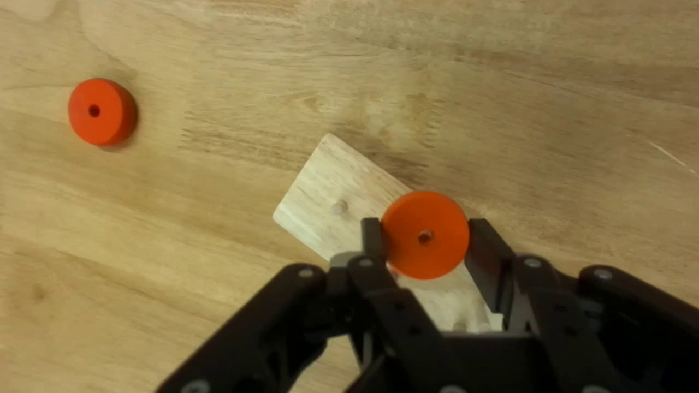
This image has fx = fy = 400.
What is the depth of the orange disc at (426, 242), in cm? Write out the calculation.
Physical size ≈ 3.7 cm
Opposite edges: (420, 191), (432, 279)
Size in pixels = √((432 − 420)² + (279 − 191)²) = 89 px
Depth = focal length × physical size / size in pixels = 400 × 3.7 / 89 = 16.6 cm
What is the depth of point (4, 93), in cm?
24.4
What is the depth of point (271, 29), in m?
0.211
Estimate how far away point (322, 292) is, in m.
0.116
